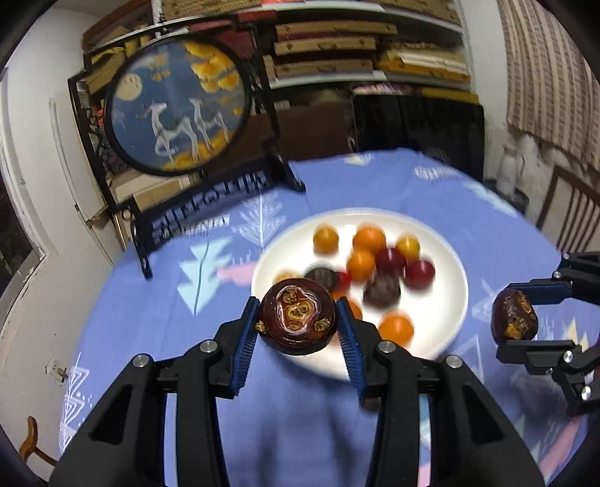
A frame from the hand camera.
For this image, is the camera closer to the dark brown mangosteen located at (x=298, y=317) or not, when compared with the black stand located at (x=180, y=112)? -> yes
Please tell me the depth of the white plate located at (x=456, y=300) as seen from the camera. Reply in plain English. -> From the viewpoint of this photo, the white plate located at (x=456, y=300) is 20.7 centimetres away.
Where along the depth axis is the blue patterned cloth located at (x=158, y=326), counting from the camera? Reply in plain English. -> Relative to the camera, the blue patterned cloth located at (x=158, y=326) sits at a depth of 26.8 centimetres.
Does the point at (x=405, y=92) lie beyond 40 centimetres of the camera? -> yes
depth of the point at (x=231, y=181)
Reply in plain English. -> In camera coordinates, the point at (x=231, y=181) has a depth of 48.1 centimetres.
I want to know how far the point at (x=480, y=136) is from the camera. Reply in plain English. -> The estimated depth of the point at (x=480, y=136) from the camera is 103.5 centimetres.
